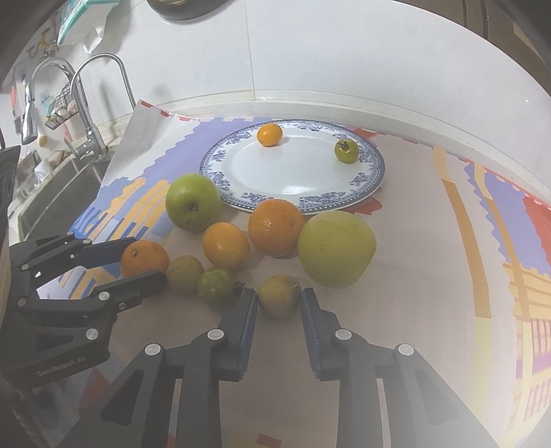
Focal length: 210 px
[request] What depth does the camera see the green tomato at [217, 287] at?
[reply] about 122 millimeters
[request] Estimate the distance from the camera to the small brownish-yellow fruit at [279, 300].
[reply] about 114 millimeters
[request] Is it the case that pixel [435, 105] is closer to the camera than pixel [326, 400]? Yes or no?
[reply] no
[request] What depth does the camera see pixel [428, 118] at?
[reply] about 232 millimeters
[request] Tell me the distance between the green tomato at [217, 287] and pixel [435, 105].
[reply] about 374 millimeters
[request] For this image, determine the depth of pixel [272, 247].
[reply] about 141 millimeters
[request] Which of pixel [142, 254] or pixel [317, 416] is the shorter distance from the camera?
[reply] pixel [317, 416]
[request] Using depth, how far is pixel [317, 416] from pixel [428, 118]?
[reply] about 388 millimeters
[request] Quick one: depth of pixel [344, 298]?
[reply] about 134 millimeters
